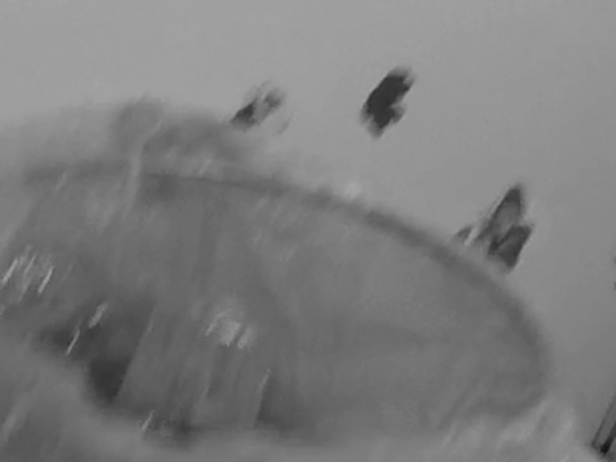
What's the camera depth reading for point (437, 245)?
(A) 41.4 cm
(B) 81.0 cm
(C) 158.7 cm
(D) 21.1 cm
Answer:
(A) 41.4 cm
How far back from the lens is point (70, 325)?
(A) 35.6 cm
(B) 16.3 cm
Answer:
(A) 35.6 cm
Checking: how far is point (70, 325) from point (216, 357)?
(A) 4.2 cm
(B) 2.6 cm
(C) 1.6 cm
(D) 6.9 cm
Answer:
(D) 6.9 cm
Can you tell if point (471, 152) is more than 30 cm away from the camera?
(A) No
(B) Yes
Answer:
(B) Yes
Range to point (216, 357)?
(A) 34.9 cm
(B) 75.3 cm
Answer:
(A) 34.9 cm
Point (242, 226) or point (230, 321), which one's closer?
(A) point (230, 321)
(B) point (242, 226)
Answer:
(A) point (230, 321)
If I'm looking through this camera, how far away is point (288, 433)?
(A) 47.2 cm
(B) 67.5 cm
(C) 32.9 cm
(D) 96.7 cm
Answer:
(A) 47.2 cm
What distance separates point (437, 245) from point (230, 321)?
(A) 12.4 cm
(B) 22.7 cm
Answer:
(A) 12.4 cm
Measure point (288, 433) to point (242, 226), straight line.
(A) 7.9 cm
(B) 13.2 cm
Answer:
(B) 13.2 cm
